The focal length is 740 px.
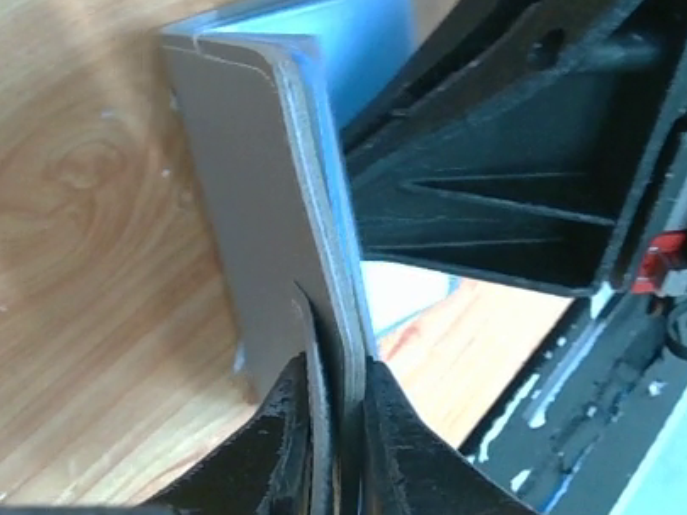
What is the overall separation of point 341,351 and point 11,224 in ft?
0.263

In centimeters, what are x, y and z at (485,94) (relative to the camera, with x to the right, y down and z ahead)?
(2.9, -3.3, 14.9)

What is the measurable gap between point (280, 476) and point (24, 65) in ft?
0.357

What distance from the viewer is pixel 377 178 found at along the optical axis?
167mm

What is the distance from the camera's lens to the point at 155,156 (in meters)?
0.174

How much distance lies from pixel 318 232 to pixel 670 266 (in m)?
0.092

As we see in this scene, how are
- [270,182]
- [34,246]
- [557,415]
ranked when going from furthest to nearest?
1. [557,415]
2. [34,246]
3. [270,182]

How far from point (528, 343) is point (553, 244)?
12.0cm

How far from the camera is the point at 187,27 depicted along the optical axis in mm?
173

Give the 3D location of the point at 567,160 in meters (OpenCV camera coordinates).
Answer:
(0.051, -0.022, 0.168)

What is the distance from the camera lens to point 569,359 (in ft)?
1.052

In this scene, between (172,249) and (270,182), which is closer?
(270,182)

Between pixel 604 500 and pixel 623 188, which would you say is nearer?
pixel 623 188

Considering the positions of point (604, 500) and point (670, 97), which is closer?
point (670, 97)

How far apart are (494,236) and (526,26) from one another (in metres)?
0.054

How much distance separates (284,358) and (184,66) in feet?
0.225

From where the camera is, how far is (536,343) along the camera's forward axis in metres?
0.299

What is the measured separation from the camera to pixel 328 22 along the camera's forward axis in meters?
0.184

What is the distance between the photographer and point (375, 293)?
0.688 ft

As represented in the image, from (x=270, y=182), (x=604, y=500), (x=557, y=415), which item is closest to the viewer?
(x=270, y=182)

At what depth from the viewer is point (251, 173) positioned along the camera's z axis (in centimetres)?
14.4

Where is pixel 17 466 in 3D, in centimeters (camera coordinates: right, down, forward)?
(-7.3, 4.7, 16.2)

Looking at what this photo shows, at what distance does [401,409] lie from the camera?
112 millimetres
